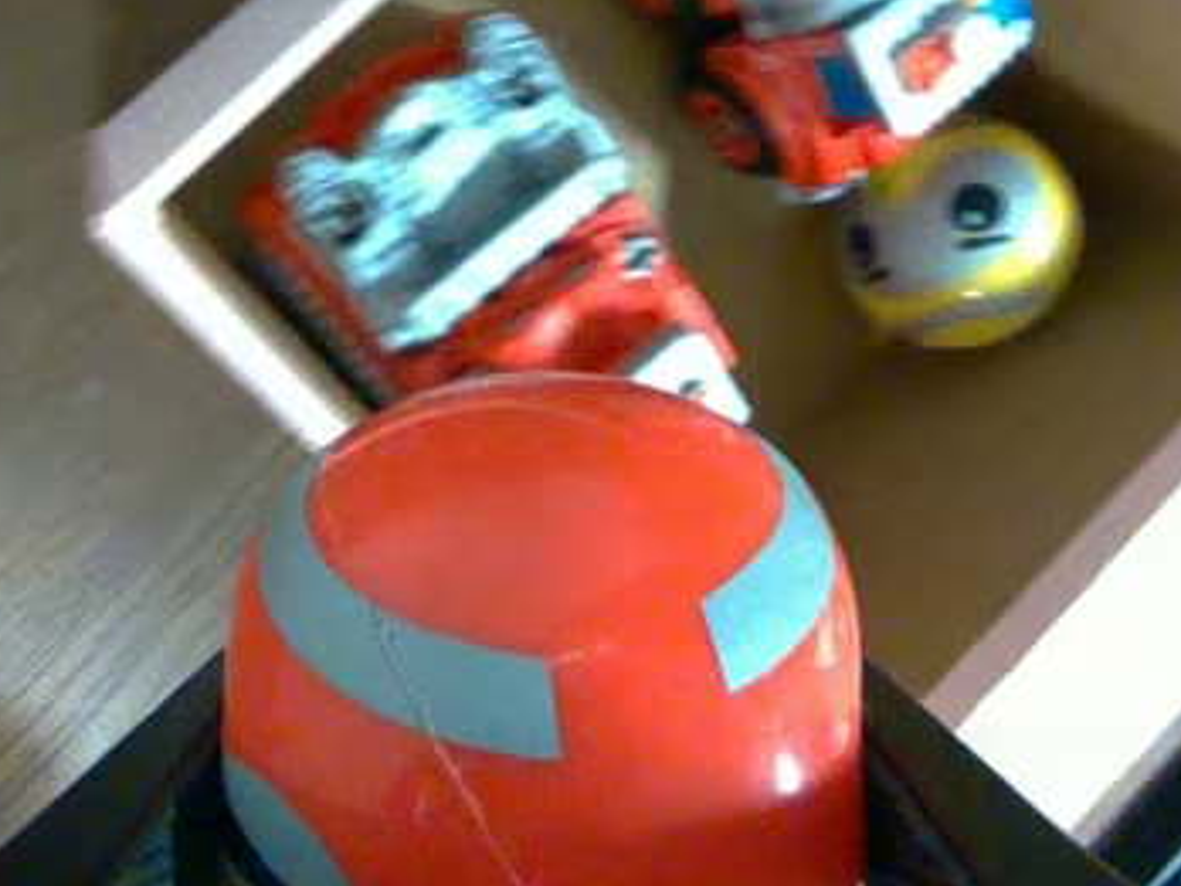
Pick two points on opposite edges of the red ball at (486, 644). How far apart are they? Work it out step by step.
Real span ≈ 4.5 cm
Opposite edges: (229, 644), (860, 644)
Span in pixels = 860 - 229 = 631 px
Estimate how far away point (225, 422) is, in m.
0.26
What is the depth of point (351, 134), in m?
0.20
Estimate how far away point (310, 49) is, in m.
0.15
